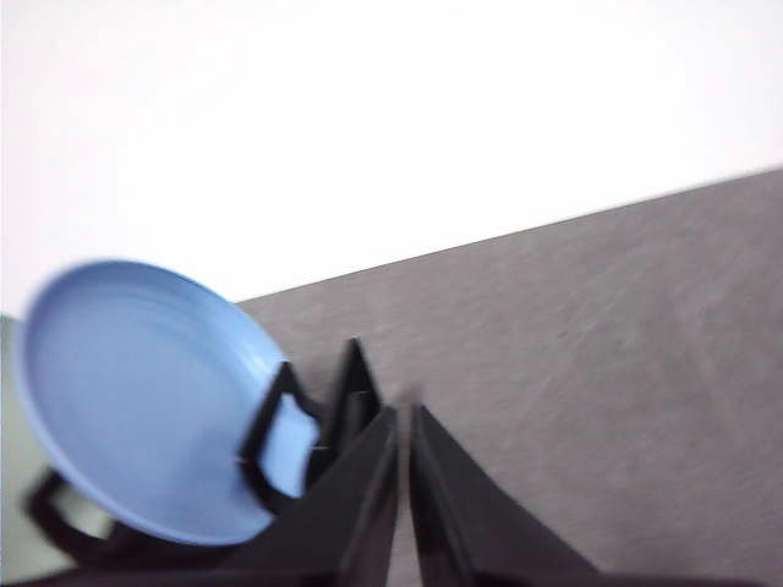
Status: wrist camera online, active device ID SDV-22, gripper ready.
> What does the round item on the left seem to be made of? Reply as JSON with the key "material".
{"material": "smooth, hard material, possibly plastic or ceramic"}
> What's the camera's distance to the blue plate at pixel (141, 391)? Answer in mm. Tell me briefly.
344 mm, roughly.
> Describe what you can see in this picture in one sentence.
A light blue plate stands tilted in a black rack on the left, with a mottled grey surface beside it, a plain white background above and dark gripper fingers at the bottom.
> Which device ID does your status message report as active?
SDV-22
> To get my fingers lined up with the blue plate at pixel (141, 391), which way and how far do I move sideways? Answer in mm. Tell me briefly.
About 162 mm left, I think.
